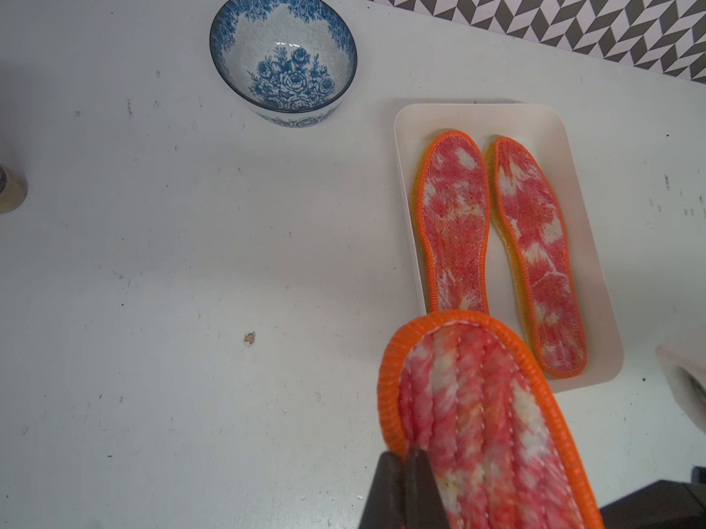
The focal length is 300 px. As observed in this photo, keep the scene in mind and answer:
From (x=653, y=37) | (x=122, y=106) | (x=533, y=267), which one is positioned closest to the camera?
(x=533, y=267)

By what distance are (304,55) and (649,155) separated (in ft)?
1.49

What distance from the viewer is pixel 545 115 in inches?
12.88

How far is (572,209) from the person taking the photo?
320mm

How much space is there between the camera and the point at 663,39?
0.38 meters

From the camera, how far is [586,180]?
0.36 metres

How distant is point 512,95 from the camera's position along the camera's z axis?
382 millimetres

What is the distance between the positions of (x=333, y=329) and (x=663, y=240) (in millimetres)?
420

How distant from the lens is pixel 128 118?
1.075 ft

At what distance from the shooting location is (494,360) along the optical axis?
0.310ft

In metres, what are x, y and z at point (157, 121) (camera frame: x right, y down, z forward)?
(-0.191, -0.132, 0.329)

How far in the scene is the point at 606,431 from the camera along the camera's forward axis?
28.4cm

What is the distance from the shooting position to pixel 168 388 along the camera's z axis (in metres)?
0.27

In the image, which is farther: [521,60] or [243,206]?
[521,60]

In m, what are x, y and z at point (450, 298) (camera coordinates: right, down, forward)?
(0.094, 0.031, 0.280)

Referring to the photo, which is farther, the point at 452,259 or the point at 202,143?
the point at 202,143

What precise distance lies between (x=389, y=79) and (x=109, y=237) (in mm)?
330

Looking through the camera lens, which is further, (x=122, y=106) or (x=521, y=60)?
(x=521, y=60)

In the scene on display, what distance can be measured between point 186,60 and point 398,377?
39.3 centimetres

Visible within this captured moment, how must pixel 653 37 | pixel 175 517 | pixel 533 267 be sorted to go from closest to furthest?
pixel 175 517
pixel 533 267
pixel 653 37

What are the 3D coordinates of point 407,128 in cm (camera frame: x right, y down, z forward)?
(6.1, -13.7, 32.9)

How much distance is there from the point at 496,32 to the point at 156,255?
483 mm

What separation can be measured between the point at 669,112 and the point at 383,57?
412mm
